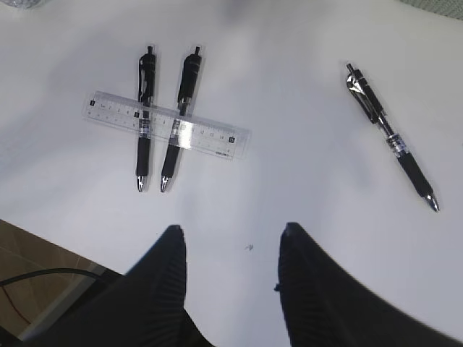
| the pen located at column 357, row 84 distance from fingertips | 24.2 cm. |
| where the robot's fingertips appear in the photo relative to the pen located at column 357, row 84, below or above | Below. |
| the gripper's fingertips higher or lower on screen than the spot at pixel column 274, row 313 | Higher. |
